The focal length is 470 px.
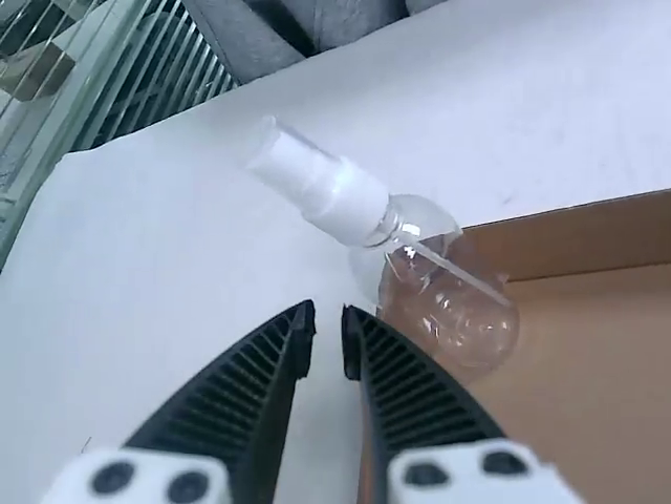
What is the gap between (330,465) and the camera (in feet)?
0.771

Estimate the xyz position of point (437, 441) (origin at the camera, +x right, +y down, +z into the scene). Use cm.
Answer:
(1.6, 3.3, 8.3)

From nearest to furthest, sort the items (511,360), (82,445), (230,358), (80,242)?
(230,358)
(511,360)
(82,445)
(80,242)

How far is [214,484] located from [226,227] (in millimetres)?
307

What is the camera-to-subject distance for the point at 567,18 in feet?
0.920

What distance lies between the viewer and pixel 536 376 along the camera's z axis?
201mm

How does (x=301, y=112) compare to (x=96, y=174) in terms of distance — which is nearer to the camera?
(x=301, y=112)

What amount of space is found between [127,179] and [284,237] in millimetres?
255

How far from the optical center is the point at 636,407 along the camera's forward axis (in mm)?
178

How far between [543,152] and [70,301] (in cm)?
41.1

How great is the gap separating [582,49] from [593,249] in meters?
0.137

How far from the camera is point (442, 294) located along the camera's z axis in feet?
0.561

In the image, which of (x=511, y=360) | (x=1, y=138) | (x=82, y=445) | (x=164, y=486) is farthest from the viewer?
(x=1, y=138)

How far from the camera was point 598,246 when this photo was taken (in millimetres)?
192

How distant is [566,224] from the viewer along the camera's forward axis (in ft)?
0.604

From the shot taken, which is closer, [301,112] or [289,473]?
[289,473]

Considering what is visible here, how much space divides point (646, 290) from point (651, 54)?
0.425 feet

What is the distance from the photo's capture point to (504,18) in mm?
309

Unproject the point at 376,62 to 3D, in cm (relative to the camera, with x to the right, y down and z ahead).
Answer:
(2.4, -14.4, 35.9)

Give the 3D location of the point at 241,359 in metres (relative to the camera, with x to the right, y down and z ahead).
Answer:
(-0.023, 0.024, 0.106)

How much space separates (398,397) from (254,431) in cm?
2.9

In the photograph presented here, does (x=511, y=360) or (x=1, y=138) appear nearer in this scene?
(x=511, y=360)

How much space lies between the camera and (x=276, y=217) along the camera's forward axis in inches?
13.35
